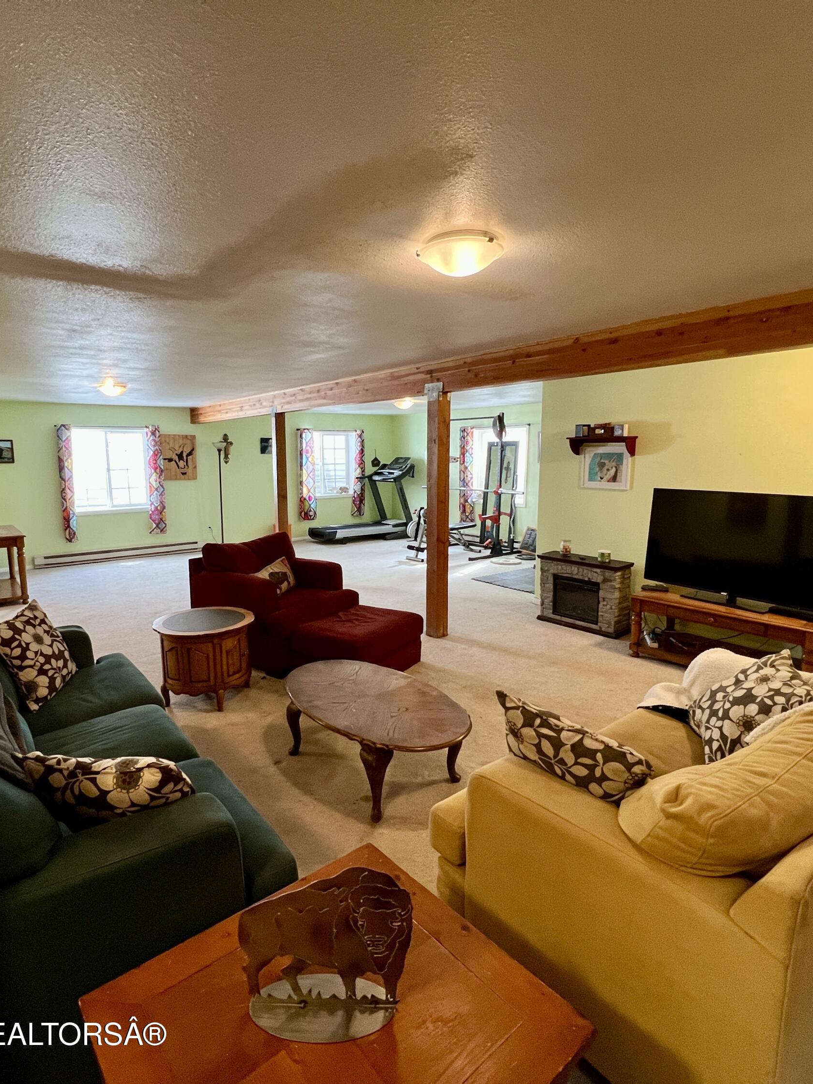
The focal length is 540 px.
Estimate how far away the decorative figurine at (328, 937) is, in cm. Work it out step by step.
Edge pixels: (343, 870), (342, 1041)
True size ≈ 32.3 cm
Size in pixels = sqrt((343 - 342)^2 + (1041 - 870)^2) = 171 px
Depth = focal length * true size / size in pixels = 540 * 32.3 / 171 = 102.0 cm
